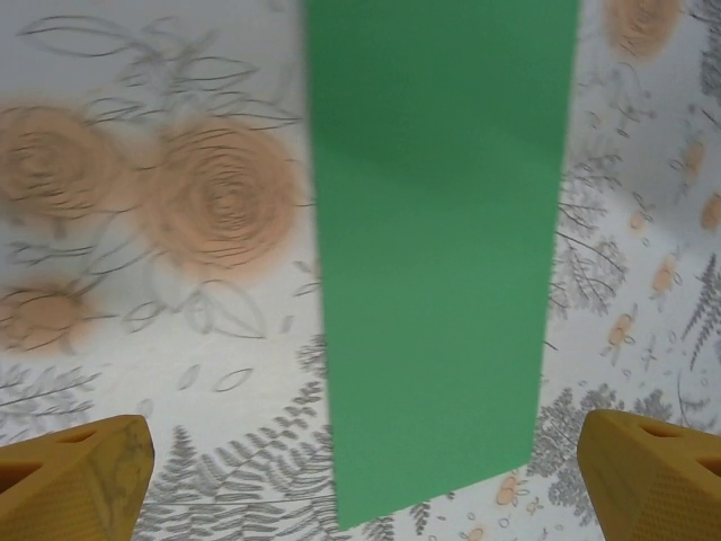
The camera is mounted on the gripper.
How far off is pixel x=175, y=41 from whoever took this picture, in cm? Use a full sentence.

Seen from the camera, pixel x=175, y=41 lies at a depth of 10.9 cm.

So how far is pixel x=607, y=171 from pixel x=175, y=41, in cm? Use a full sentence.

A string stretched from pixel x=607, y=171 to pixel x=175, y=41 would measure 16.8 cm.

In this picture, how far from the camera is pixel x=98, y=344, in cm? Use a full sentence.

Seen from the camera, pixel x=98, y=344 lies at a depth of 12.2 cm.

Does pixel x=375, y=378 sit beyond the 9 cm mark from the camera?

Yes.

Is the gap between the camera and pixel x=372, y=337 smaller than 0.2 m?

Yes.

